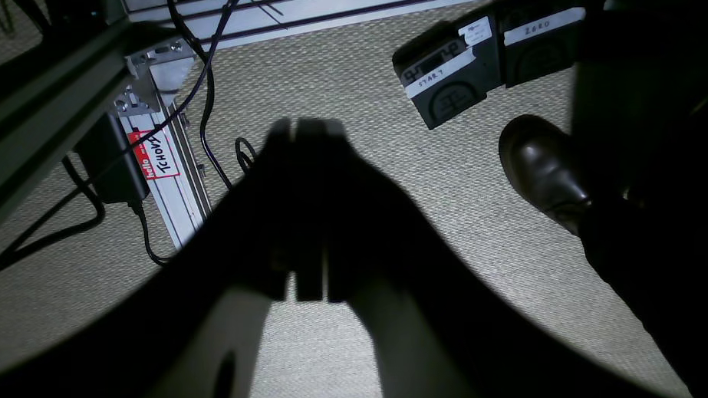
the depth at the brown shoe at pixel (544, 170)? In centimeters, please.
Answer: 71.0 cm
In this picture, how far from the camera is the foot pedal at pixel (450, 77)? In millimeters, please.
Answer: 602 mm
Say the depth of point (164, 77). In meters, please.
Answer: 0.520 m
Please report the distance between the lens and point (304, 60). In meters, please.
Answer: 0.674 m
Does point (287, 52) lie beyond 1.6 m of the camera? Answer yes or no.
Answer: No
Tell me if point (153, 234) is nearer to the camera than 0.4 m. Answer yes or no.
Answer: No
